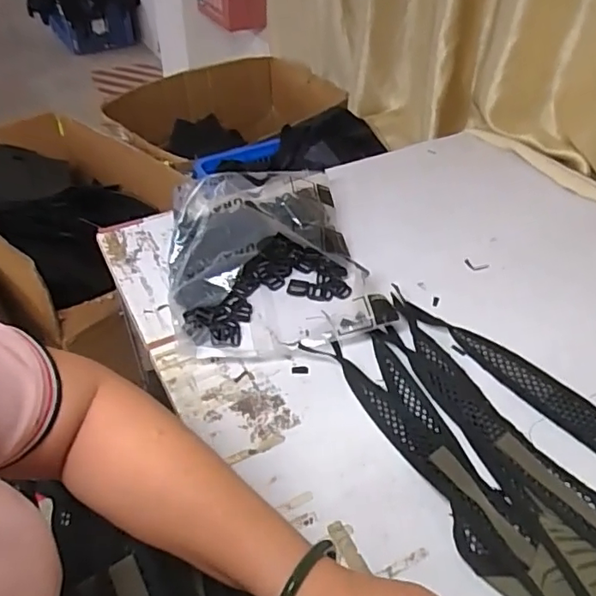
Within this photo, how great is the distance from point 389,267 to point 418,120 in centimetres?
71.7

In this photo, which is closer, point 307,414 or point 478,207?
point 307,414

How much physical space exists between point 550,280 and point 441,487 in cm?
37.3

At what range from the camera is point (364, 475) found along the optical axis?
541 millimetres

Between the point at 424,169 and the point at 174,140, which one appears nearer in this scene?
the point at 424,169

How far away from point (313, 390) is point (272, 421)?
61 millimetres

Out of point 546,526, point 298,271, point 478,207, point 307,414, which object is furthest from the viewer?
point 478,207

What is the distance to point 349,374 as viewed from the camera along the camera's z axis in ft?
2.028

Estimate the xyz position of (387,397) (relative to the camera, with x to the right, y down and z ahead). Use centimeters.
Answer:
(9.9, 11.1, 60.4)

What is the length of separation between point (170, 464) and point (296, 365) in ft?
0.977

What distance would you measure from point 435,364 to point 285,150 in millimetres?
813

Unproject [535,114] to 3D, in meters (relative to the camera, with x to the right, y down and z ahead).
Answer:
(0.458, -0.354, 1.027)

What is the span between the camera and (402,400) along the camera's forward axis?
60.3 cm

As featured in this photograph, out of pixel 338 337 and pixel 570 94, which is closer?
pixel 338 337

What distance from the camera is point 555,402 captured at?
1.958 feet

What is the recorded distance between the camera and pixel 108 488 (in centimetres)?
36.2

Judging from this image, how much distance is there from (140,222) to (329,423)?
0.440 m

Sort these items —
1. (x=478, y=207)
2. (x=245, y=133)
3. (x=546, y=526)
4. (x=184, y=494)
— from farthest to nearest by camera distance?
(x=245, y=133), (x=478, y=207), (x=546, y=526), (x=184, y=494)

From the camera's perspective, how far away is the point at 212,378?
62.9cm

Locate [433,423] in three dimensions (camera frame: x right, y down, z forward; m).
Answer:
(0.146, 0.134, 0.583)

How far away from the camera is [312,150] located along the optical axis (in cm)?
129.0

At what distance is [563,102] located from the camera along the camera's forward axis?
3.276 feet

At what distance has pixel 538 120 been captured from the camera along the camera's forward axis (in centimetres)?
102.5
